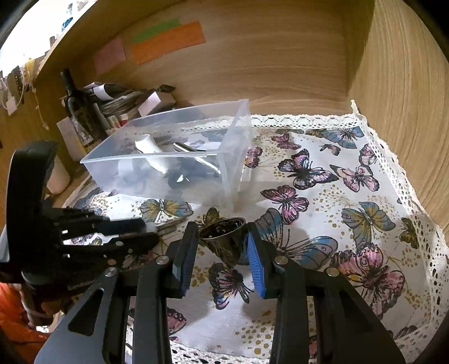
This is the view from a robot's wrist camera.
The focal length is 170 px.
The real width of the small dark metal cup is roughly 32 millimetres.
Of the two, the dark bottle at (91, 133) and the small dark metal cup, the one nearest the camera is the small dark metal cup.
